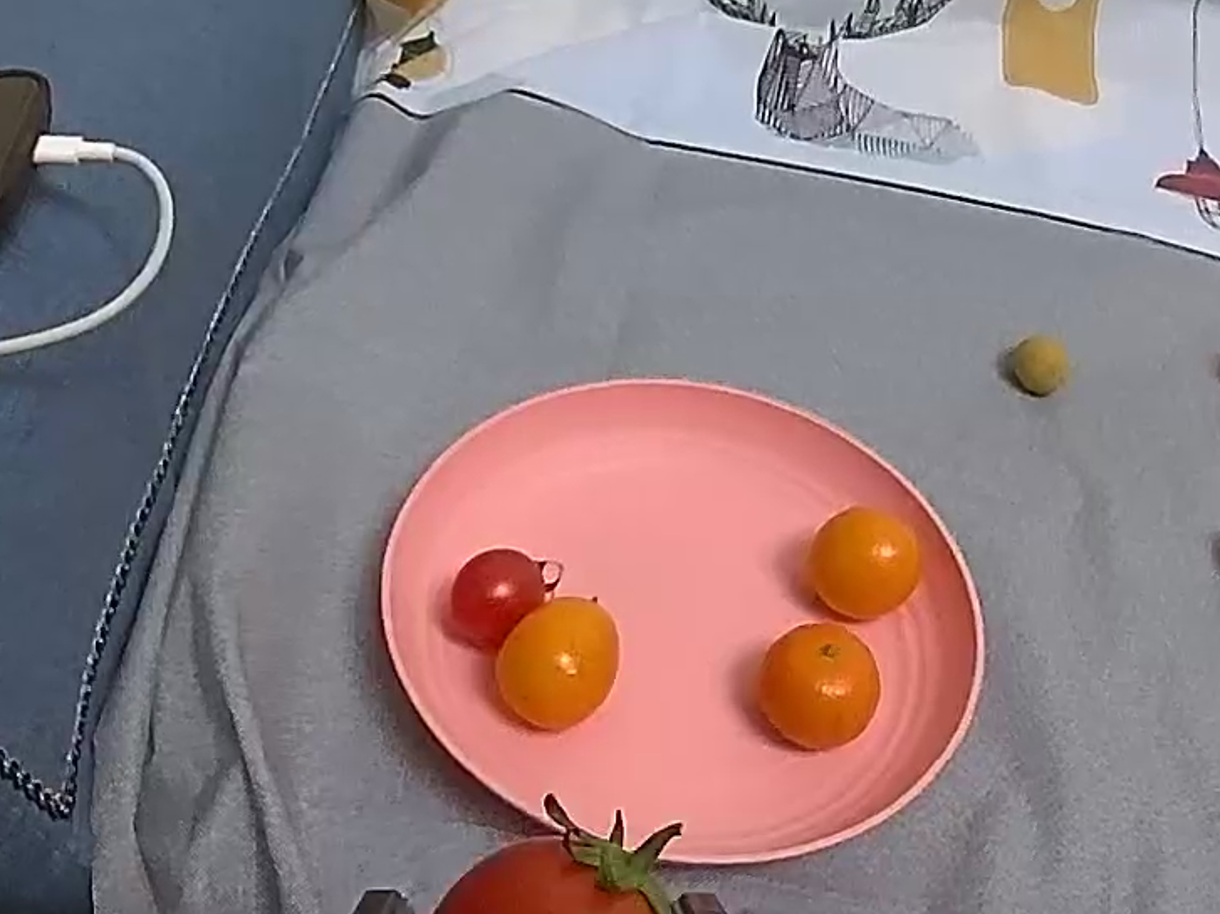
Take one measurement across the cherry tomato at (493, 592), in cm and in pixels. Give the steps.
Actual span ≈ 3.4 cm
Opposite edges: (453, 633), (530, 556)
Span in pixels = sqrt((530 - 453)^2 + (633 - 556)^2) = 109 px
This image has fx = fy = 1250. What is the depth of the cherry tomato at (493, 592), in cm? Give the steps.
Distance = focal length * actual span / span in pixels = 1250 * 3.4 / 109 = 39.0 cm
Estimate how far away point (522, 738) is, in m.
0.383
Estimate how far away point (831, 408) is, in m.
0.499
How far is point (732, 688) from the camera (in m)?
0.403
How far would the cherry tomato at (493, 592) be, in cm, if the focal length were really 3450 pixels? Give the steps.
Distance = focal length * actual span / span in pixels = 3450 * 3.4 / 109 = 107.6 cm
